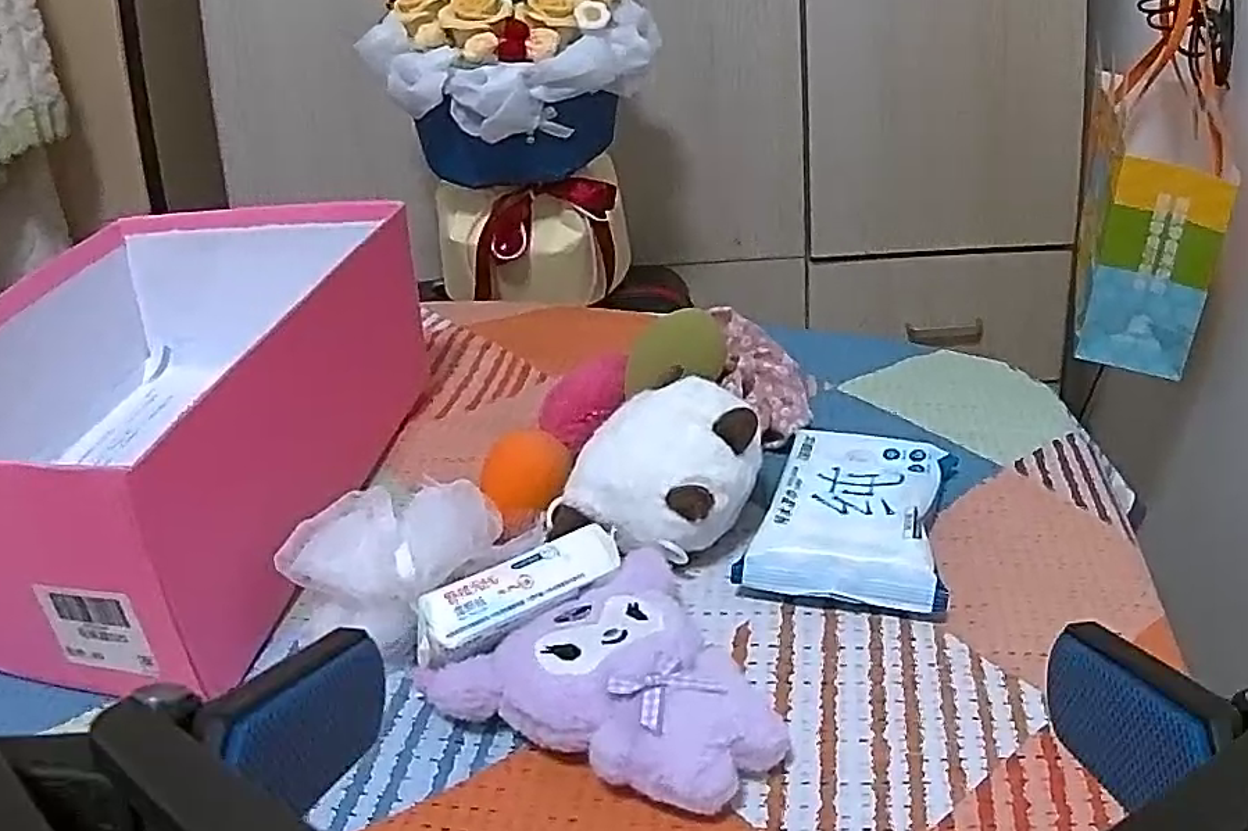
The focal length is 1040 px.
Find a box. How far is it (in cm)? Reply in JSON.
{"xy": [108, 552], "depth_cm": 31.1}
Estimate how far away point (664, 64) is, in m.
1.12
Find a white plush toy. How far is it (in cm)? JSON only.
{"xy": [671, 472], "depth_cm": 41.1}
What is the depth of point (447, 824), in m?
0.31
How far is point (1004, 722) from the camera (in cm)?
34.2
